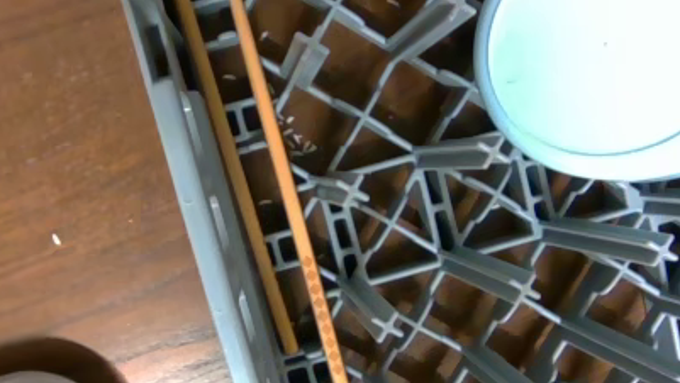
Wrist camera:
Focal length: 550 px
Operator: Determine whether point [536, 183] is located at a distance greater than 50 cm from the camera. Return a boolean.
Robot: false
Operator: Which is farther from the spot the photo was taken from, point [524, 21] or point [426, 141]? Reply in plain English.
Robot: Point [426, 141].
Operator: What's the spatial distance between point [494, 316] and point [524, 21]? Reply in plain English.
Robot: My estimate is 14.4 cm.
